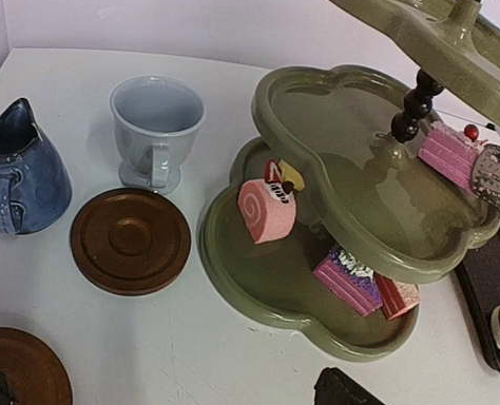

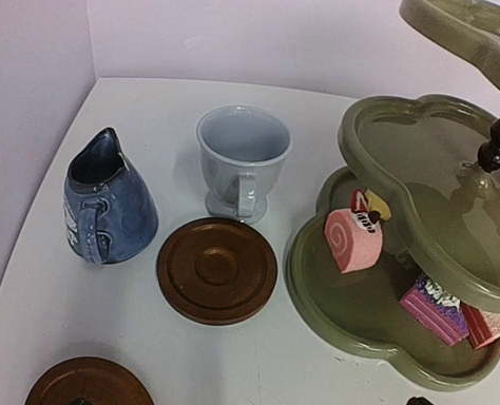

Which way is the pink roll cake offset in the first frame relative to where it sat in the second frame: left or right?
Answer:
left
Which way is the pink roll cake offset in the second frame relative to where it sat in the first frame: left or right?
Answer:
right
